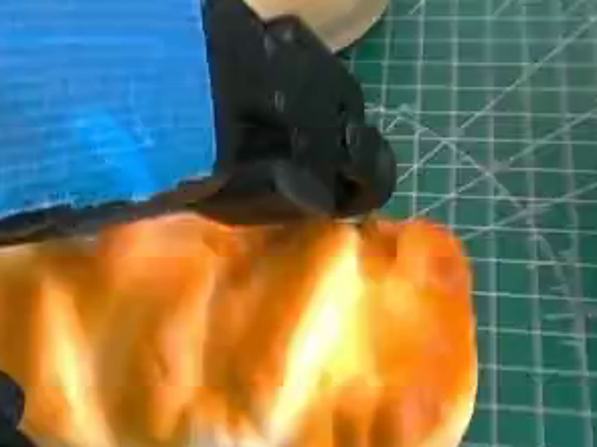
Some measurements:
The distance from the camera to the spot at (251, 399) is 13 cm.
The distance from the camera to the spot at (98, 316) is 13 cm.
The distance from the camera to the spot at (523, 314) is 18 cm.
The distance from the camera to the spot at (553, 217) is 20 cm.
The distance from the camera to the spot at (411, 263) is 14 cm.
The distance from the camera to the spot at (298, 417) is 13 cm.
